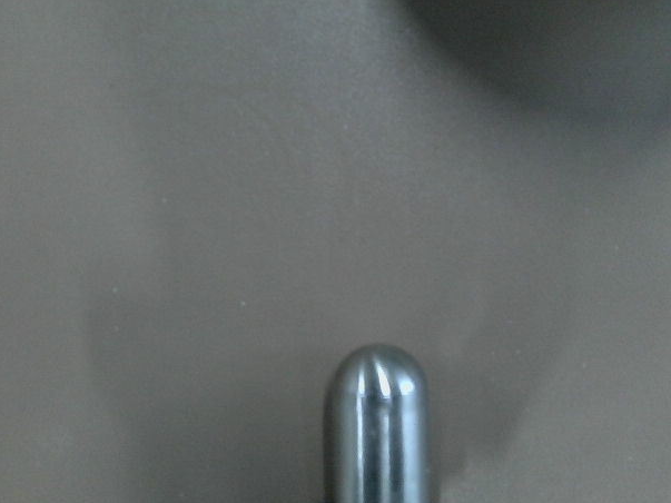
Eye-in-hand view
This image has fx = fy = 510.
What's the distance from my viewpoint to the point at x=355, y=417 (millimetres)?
Maybe 142 mm.
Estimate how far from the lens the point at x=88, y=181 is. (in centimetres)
That's 14.3 cm.
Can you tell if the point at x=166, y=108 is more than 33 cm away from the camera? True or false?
false
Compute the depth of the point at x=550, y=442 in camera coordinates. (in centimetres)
Roughly 15.3 cm.
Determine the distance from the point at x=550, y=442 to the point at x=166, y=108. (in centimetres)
~14.7 cm
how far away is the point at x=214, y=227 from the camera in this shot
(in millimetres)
The point at x=214, y=227 sits about 145 mm away.
